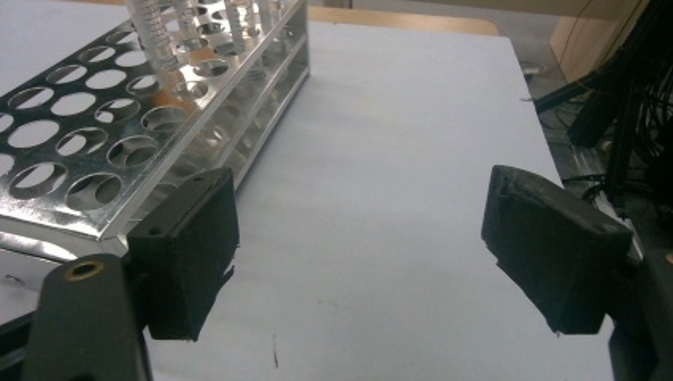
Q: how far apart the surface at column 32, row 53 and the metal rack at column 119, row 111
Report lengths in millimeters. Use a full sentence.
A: The metal rack at column 119, row 111 lies at a distance from the surface at column 32, row 53 of about 305 millimeters.
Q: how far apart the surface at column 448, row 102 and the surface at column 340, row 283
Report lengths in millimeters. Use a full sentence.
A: The surface at column 340, row 283 lies at a distance from the surface at column 448, row 102 of about 197 millimeters.
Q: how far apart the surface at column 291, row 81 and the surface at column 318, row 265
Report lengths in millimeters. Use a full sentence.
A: The surface at column 318, row 265 lies at a distance from the surface at column 291, row 81 of about 162 millimeters.
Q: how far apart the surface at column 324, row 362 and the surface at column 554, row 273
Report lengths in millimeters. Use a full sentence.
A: The surface at column 554, row 273 lies at a distance from the surface at column 324, row 362 of about 113 millimeters.
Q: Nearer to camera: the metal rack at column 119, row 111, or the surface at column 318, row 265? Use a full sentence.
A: Depth-wise, of the metal rack at column 119, row 111 and the surface at column 318, row 265, the nearer is the metal rack at column 119, row 111.
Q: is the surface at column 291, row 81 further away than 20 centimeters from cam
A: Yes
